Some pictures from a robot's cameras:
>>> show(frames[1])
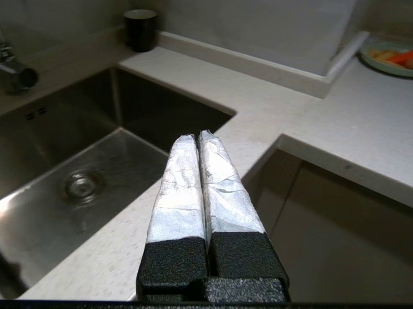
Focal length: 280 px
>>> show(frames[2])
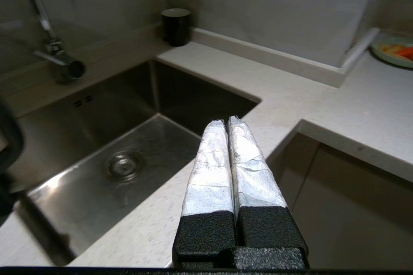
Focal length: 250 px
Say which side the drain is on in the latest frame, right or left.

Left

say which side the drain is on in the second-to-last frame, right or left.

Left

